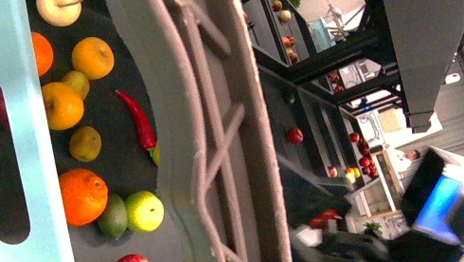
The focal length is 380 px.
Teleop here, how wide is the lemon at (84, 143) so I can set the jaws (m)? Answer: 0.052 m
